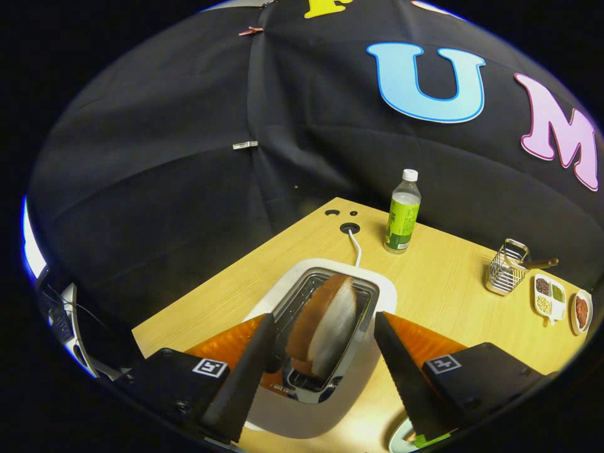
Input: What's the camera depth reading for the spot at 318,175?
Output: ~75.7 cm
Input: I need the actual distance from the spot at 396,263 to the spot at 318,175, not the on-screen one.
Output: ~48.4 cm
Input: Say the depth of the spot at 253,277.
Output: ~42.9 cm
Input: How far back from the lens is the spot at 167,261?
Output: ~62.4 cm
Input: Which lies at the greater depth: the spot at 306,281 or the spot at 372,111?
Output: the spot at 372,111
Input: how far away is the spot at 353,101 from the camera in this shot
Output: ~50.8 cm
Input: Depth estimate for the spot at 396,263, please.
Output: ~42.7 cm
